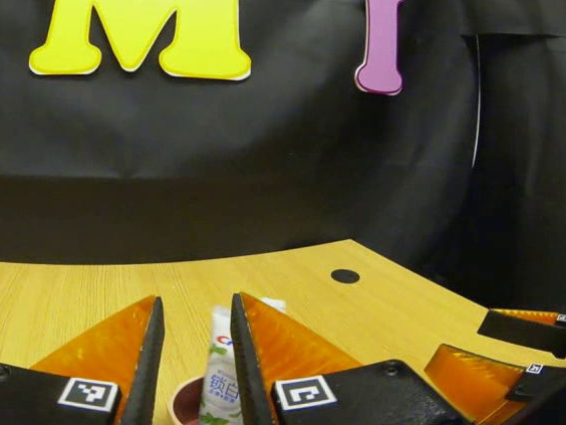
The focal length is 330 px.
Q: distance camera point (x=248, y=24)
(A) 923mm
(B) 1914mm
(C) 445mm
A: (C)
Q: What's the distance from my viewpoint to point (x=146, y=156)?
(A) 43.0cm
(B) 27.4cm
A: (A)
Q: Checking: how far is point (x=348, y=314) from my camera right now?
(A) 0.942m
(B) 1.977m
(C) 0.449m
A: (C)
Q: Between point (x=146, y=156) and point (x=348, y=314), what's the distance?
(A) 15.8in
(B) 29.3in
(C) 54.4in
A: (A)
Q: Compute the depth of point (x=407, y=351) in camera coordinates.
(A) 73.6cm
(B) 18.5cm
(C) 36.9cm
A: (C)
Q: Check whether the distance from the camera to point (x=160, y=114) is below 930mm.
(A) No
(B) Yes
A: (B)
